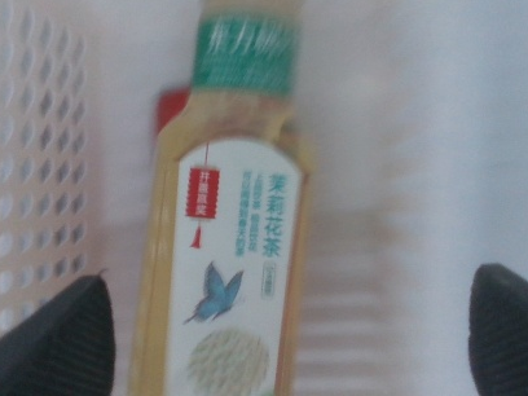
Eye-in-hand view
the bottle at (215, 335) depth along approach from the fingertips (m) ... 0.082
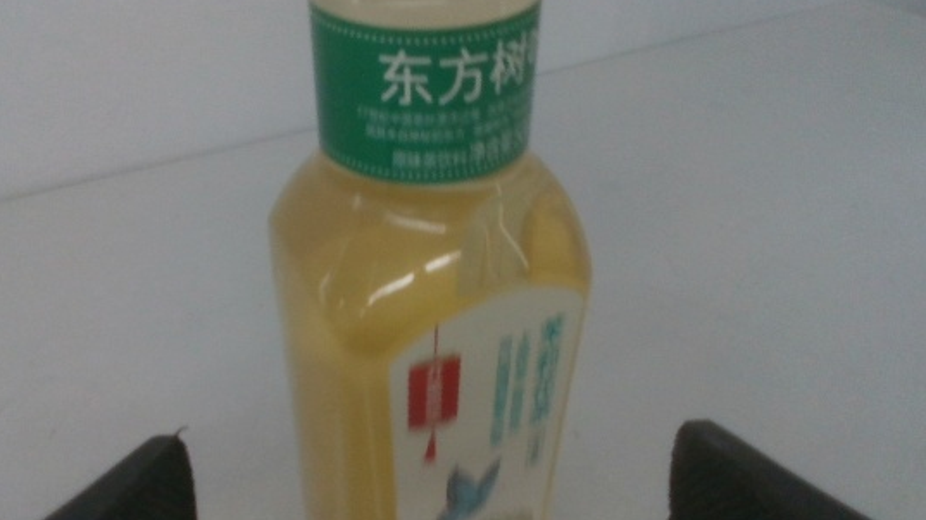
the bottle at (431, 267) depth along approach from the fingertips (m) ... 0.080
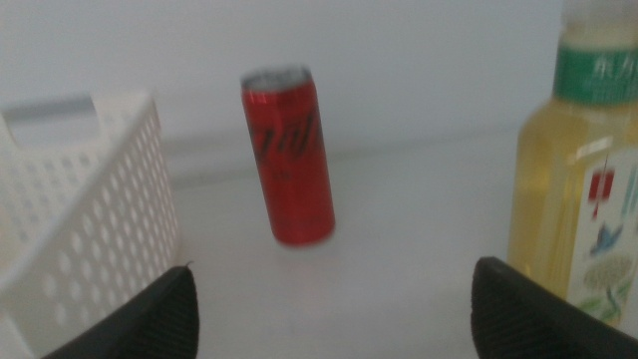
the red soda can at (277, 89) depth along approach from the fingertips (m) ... 0.214
